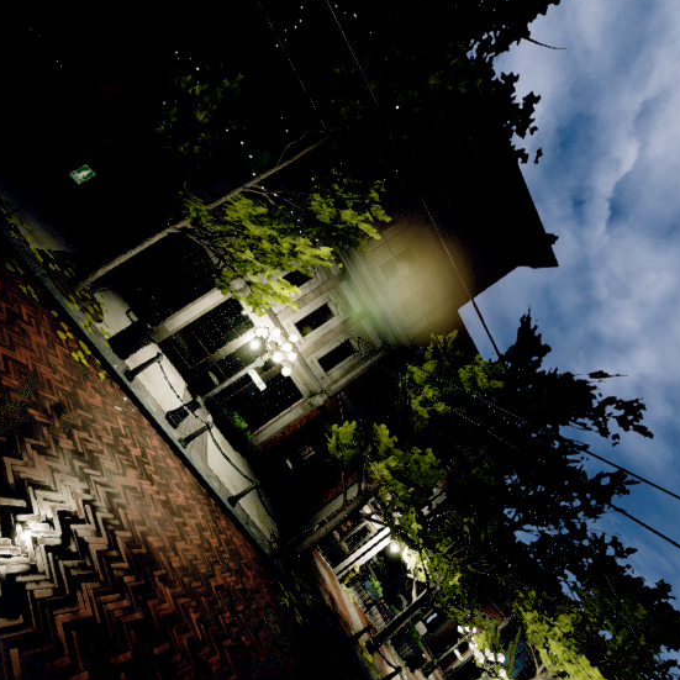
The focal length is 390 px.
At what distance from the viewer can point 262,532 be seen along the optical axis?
35.5 feet

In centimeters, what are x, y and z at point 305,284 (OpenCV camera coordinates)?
(-122, -198, 1372)

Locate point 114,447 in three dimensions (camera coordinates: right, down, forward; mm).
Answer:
(-3811, 1795, 6537)

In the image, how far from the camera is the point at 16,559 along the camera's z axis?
3.65m

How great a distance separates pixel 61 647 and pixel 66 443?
2.60m

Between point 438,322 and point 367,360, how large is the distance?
3.33 meters

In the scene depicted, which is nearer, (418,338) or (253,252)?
(253,252)

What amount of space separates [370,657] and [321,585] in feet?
8.99

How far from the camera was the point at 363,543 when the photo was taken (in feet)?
55.5

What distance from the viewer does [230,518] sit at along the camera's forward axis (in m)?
9.54

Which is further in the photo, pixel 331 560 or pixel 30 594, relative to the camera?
pixel 331 560

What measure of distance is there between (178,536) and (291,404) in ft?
25.5

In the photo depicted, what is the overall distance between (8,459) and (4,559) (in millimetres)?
1160

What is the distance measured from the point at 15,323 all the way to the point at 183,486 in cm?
438

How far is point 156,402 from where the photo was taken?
9.24 meters

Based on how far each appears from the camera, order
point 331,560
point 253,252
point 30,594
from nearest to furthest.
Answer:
1. point 30,594
2. point 253,252
3. point 331,560

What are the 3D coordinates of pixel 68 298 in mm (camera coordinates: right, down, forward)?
(-5773, -909, 8080)

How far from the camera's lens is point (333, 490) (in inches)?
626

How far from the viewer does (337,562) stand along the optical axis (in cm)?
1673

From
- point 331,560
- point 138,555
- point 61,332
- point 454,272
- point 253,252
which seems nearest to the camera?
point 138,555

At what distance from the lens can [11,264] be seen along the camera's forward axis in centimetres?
701

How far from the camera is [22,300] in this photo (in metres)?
6.61
